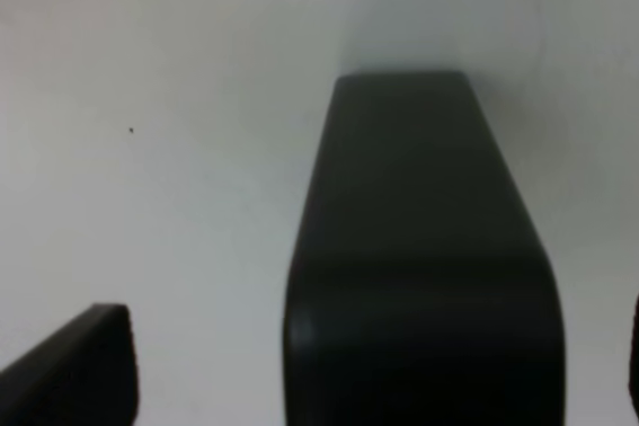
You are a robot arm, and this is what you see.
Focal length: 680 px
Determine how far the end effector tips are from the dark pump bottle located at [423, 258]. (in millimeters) Approx. 41 millimeters.
